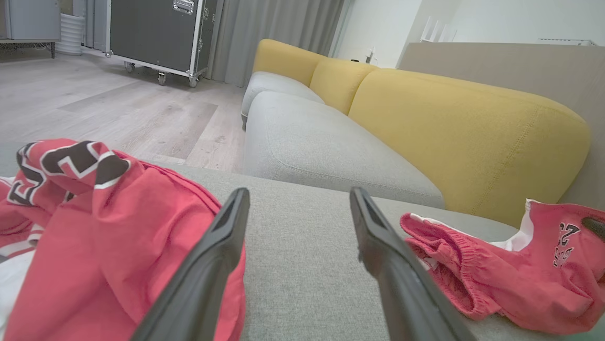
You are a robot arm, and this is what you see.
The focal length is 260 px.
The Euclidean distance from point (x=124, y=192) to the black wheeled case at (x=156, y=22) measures 2.53 m.
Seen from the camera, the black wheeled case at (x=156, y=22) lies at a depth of 2.07 m.
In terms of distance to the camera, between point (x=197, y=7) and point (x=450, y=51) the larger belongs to point (x=197, y=7).
